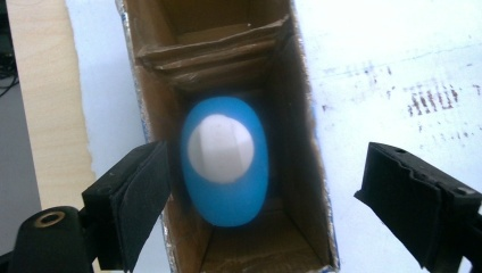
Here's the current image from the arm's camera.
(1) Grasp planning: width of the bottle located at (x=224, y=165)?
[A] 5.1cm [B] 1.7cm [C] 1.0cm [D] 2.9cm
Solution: [A] 5.1cm
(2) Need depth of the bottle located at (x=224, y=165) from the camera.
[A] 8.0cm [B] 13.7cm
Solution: [B] 13.7cm
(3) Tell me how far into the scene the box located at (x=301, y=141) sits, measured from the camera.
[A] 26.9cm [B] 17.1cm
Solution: [B] 17.1cm
